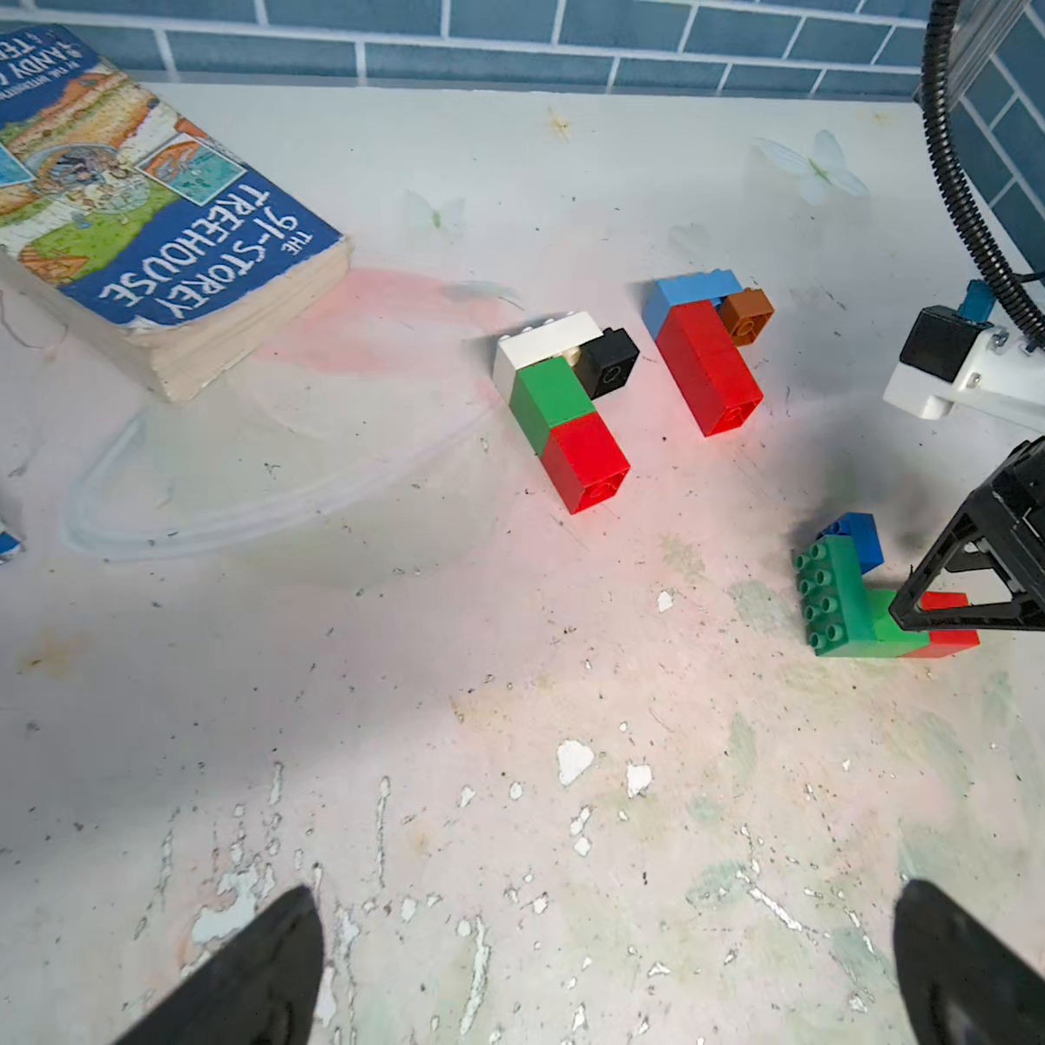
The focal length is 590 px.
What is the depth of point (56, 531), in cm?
26.5
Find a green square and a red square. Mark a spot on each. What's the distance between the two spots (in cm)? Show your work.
Green square: pixel (548, 401), depth ≈ 33.0 cm
Red square: pixel (583, 459), depth ≈ 32.3 cm
Gap in the image plane ≈ 3.8 cm
Depth gap = 33.0 − 32.3 = 0.7 cm
Straight-line distance = √(gap in the image plane² + depth gap²) = √(3.8² + 0.7²) = 3.9 cm
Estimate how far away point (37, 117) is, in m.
0.302
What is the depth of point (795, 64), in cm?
58.8
